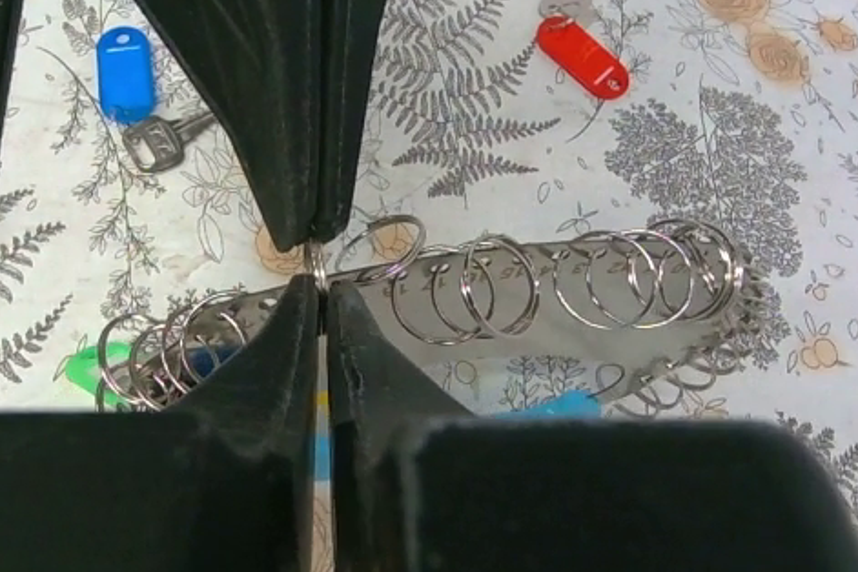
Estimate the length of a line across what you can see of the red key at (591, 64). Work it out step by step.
Real span ≈ 4.7 cm
Edge pixels: (544, 23), (623, 92)
Apparent span = √((623 - 544)² + (92 - 23)²) = 105 px
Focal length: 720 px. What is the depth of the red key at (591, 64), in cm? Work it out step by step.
Depth = focal length · real span / apparent span = 720 · 4.7 / 105 = 32.2 cm
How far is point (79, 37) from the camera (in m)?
0.303
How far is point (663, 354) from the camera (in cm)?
26.8
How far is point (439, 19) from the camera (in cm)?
32.4
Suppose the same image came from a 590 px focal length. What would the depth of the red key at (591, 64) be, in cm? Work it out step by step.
Depth = focal length · real span / apparent span = 590 · 4.7 / 105 = 26.4 cm
